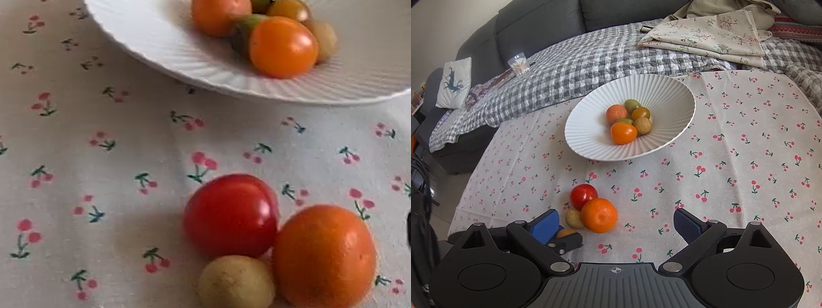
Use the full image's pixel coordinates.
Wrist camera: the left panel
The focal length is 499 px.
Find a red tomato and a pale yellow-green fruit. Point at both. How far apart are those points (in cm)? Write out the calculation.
Red tomato: pixel (230, 215), depth ≈ 18.6 cm
Pale yellow-green fruit: pixel (236, 287), depth ≈ 17.3 cm
Difference in the image plane ≈ 2.5 cm
Depth difference = 18.6 - 17.3 = 1.3 cm
Total distance = √(difference in the image plane² + depth difference²) = √(2.5² + 1.3²) = 2.8 cm
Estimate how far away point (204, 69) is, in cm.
23.4
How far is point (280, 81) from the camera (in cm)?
25.4
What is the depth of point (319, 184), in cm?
23.9
